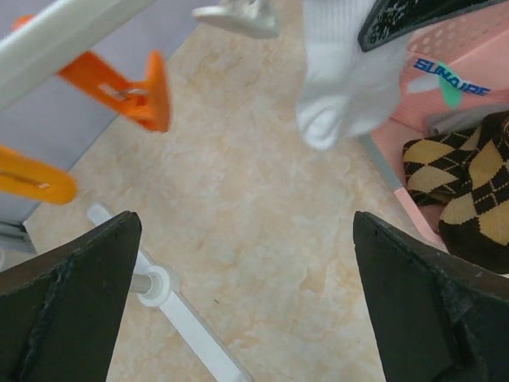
Operator: A vertical partition drawn in the image halfway between the clipped sock @ (349, 99) and the brown diamond-patterned knit sock @ (474, 169) splits the picture in two. Which part holds the clipped sock @ (349, 99): left or right?
Robot: Left
Operator: Suppose the clipped sock @ (349, 99) is to be moved into the brown diamond-patterned knit sock @ (474, 169)'s column of the photo. Is the needed shift toward the right?
Robot: Yes
